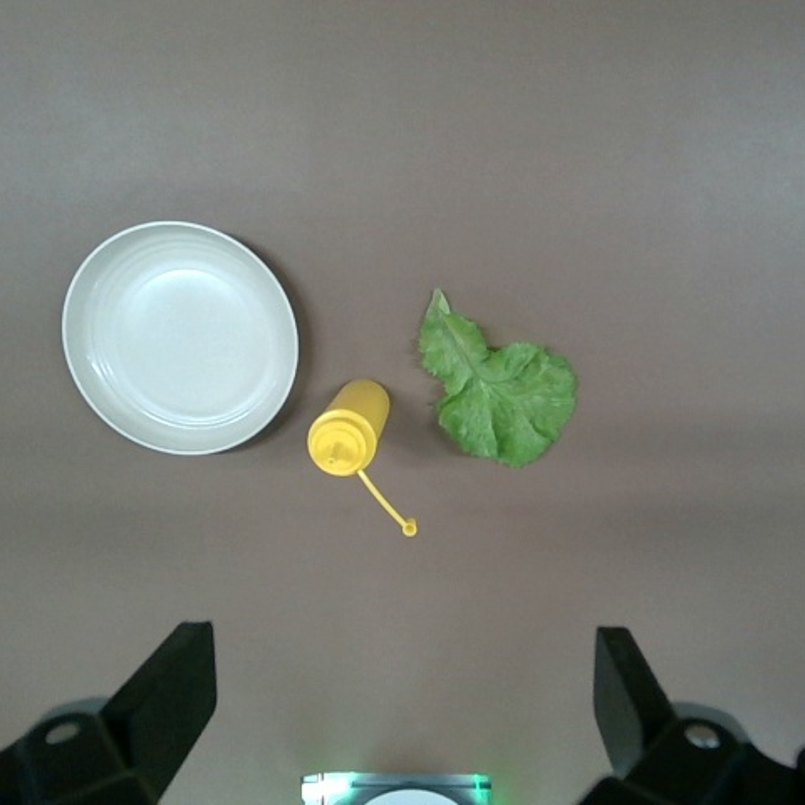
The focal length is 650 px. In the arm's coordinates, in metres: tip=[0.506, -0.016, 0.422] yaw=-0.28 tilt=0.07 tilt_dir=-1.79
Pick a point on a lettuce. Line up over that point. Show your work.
Lettuce: pixel (507, 406)
Going straight down, the gripper lands at: (434, 382)
Error right in the image ≈ 0.064 m
Error up in the image ≈ -0.020 m
Image right, in the arm's axes = (cos(yaw), sin(yaw)) = (cos(-0.28), sin(-0.28)) = (0.961, -0.276)
Image up, in the arm's axes = (-sin(yaw), cos(yaw)) = (0.276, 0.961)
Move = error right * image right + error up * image up = 0.064 * (0.961, -0.276) + (-0.020) * (0.276, 0.961) = (0.056, -0.037) m
Target = tip + move = (0.506, -0.016) + (0.056, -0.037) = (0.562, -0.053) m
Distance to move = sqrt(0.056^2 + (-0.037)^2) = 0.067 m
Lined up before the move (within 0.02 m)? 0.067 >= 0.02, so no
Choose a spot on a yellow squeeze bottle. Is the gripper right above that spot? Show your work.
Yellow squeeze bottle: pixel (342, 436)
Going straight down, the gripper lands at: (434, 382)
Error right in the image ≈ -0.059 m
Error up in the image ≈ -0.012 m
Image right, in the arm's axes = (cos(yaw), sin(yaw)) = (cos(-0.28), sin(-0.28)) = (0.961, -0.276)
Image up, in the arm's axes = (-sin(yaw), cos(yaw)) = (0.276, 0.961)
Move = error right * image right + error up * image up = -0.059 * (0.961, -0.276) + (-0.012) * (0.276, 0.961) = (-0.060, 0.005) m
Target = tip + move = (0.506, -0.016) + (-0.060, 0.005) = (0.446, -0.011) m
Distance to move = sqrt((-0.060)^2 + 0.005^2) = 0.060 m
Lined up (within 0.02 m)? 0.060 >= 0.02, so no
